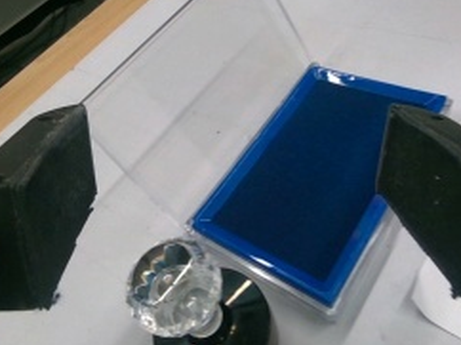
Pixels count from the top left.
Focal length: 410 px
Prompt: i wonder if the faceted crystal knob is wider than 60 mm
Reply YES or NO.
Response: NO

